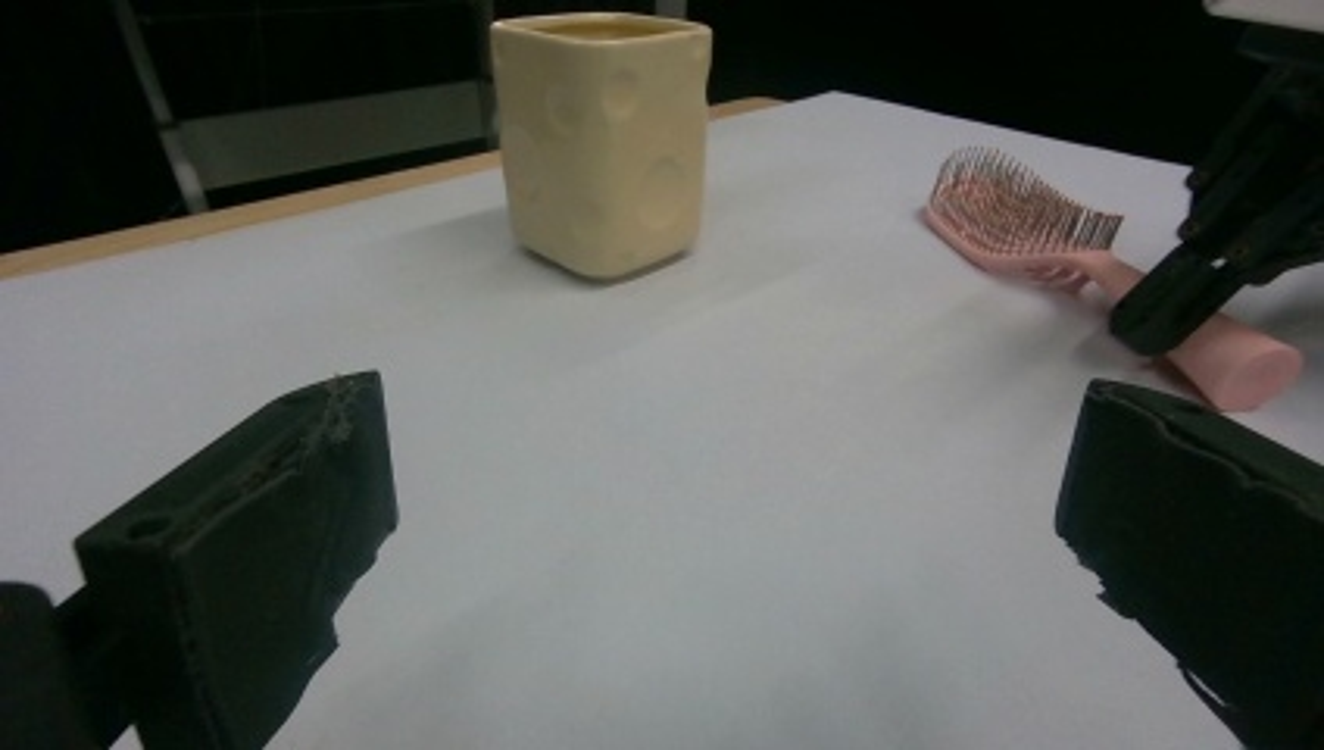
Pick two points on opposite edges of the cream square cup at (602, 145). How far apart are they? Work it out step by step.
True span ≈ 9.7 cm
Edge pixels: (501, 145), (704, 145)
Span in pixels = 704 - 501 = 203 px
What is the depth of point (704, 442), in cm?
23.9
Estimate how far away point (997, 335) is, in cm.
30.4
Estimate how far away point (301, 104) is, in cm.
154.0
